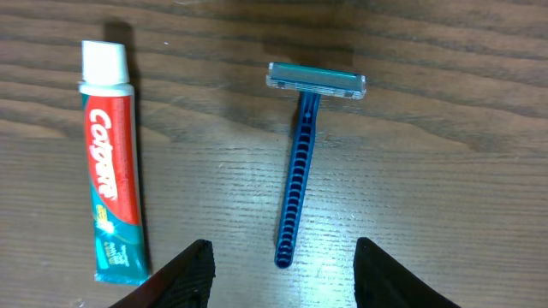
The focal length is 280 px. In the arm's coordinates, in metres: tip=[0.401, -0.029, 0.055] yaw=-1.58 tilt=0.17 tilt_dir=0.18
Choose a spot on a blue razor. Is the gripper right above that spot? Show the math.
Blue razor: pixel (317, 81)
Going straight down, the gripper lands at: (278, 182)
Gap right in the picture: about 0.016 m
Gap up in the picture: about 0.056 m
Picture right, in the arm's axes = (cos(yaw), sin(yaw)) = (cos(-1.58), sin(-1.58)) = (-0.009, -1.000)
Picture up, in the arm's axes = (-sin(yaw), cos(yaw)) = (1.000, -0.009)
Move = gap right * picture right + gap up * picture up = 0.016 * (-0.009, -1.000) + 0.056 * (1.000, -0.009) = (0.056, -0.017) m
Goal = tip + move = (0.401, -0.029) + (0.056, -0.017) = (0.457, -0.046) m
Distance to move = sqrt(0.056^2 + (-0.017)^2) = 0.059 m
Lined up (within 0.02 m)? 0.059 >= 0.02, so no
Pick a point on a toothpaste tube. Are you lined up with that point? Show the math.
Toothpaste tube: pixel (105, 88)
Going straight down, the gripper lands at: (278, 182)
Gap right in the picture: about -0.077 m
Gap up in the picture: about 0.052 m
Picture right, in the arm's axes = (cos(yaw), sin(yaw)) = (cos(-1.58), sin(-1.58)) = (-0.009, -1.000)
Picture up, in the arm's axes = (-sin(yaw), cos(yaw)) = (1.000, -0.009)
Move = gap right * picture right + gap up * picture up = -0.077 * (-0.009, -1.000) + 0.052 * (1.000, -0.009) = (0.053, 0.077) m
Goal = tip + move = (0.401, -0.029) + (0.053, 0.077) = (0.454, 0.048) m
Distance to move = sqrt(0.053^2 + 0.077^2) = 0.093 m
Lined up (within 0.02 m)? 0.093 >= 0.02, so no
